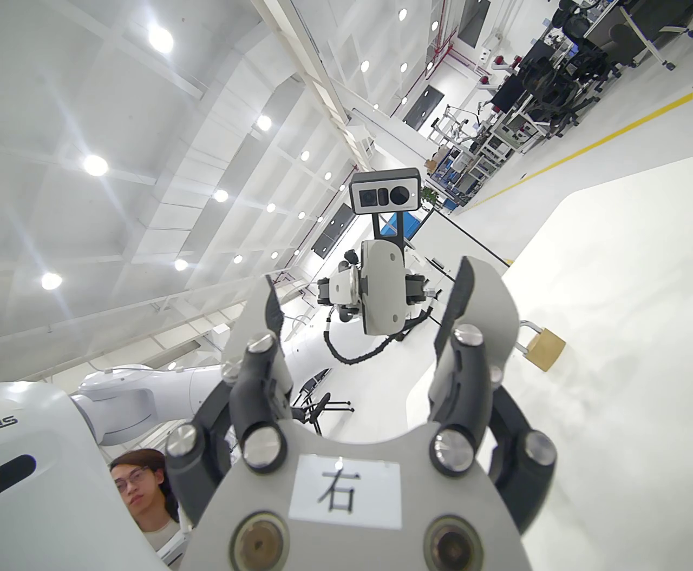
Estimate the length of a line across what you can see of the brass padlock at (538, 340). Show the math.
Real size ≈ 4.3 cm
Edge pixels: (526, 358), (547, 329)
Size in pixels = √((547 - 526)² + (358 - 329)²) = 36 px
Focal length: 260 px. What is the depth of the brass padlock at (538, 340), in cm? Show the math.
Distance from the camera = focal length · real size / size in pixels = 260 · 4.3 / 36 = 31.1 cm
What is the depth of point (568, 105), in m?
3.238
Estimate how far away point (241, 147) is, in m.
3.457
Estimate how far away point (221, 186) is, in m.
3.632
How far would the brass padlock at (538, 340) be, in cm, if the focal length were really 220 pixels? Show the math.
Distance from the camera = focal length · real size / size in pixels = 220 · 4.3 / 36 = 26.3 cm
